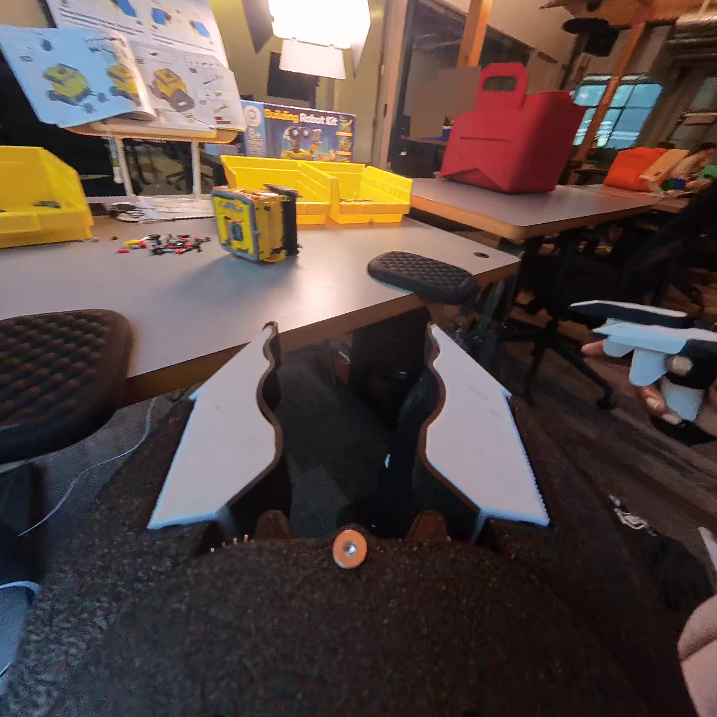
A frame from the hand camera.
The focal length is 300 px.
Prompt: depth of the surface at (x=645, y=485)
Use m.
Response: 1.053 m

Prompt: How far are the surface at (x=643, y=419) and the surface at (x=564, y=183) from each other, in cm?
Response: 242.3 cm

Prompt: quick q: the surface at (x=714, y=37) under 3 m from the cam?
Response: no

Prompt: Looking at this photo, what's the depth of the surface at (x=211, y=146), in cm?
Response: 183.0 cm

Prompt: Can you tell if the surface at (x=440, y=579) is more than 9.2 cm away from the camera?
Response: no

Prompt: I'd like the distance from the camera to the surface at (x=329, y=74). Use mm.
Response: 840 mm

